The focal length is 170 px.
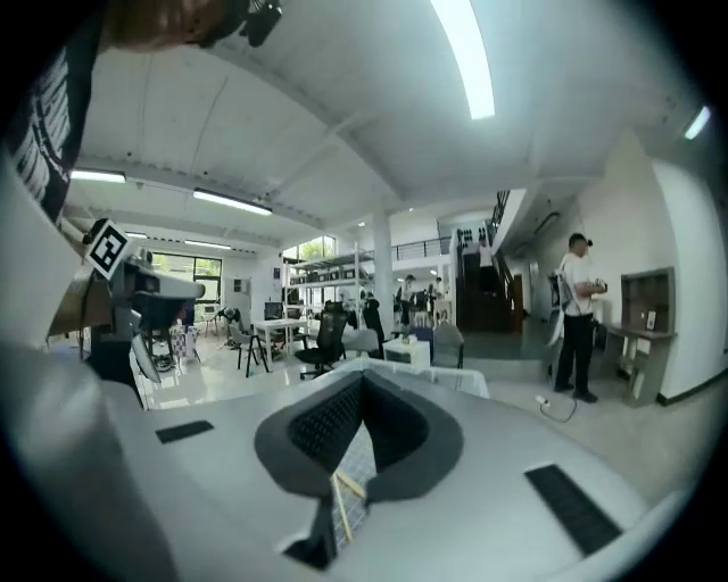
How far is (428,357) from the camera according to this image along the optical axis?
1.59m

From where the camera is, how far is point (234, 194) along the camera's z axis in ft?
6.81

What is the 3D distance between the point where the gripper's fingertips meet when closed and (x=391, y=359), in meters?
1.74

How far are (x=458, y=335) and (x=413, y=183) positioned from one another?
7.329 feet

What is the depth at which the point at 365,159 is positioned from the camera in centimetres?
166.8

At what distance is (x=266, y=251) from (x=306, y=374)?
4.22 m

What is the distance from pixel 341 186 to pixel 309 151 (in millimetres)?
819

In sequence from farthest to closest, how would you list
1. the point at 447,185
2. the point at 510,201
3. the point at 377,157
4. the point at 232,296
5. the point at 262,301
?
1. the point at 262,301
2. the point at 232,296
3. the point at 510,201
4. the point at 447,185
5. the point at 377,157

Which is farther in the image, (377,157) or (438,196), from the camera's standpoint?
(438,196)

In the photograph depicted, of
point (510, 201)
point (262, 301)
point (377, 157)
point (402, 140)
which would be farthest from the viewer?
point (262, 301)

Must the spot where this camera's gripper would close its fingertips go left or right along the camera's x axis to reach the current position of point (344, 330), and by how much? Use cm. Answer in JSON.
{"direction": "left", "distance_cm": 27.5}

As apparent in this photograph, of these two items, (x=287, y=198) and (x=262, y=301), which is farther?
(x=262, y=301)

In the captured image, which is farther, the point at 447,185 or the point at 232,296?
the point at 232,296

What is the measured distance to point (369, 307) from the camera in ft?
7.83

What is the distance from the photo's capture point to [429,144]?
5.034 ft

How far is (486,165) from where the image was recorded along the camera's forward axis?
1.70 m

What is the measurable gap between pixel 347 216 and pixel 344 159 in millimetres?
1337

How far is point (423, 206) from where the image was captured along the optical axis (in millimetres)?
2458

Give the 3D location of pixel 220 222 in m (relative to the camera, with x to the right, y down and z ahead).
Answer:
(-3.114, -1.427, 2.934)

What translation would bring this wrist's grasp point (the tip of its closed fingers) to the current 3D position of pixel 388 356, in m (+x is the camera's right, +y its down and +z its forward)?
(0.261, 0.659, 1.595)

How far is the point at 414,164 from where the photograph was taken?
74.34 inches

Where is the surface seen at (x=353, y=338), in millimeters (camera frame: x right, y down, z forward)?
(-137, 640, 2128)

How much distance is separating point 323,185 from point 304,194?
41.2cm

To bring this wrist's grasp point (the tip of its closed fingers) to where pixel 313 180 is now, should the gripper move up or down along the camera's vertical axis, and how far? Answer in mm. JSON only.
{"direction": "up", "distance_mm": 1617}

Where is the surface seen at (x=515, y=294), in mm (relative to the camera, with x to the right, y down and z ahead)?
(3154, 146, 2875)

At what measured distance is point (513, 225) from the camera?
2.74m

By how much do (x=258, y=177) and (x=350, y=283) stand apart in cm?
209.1
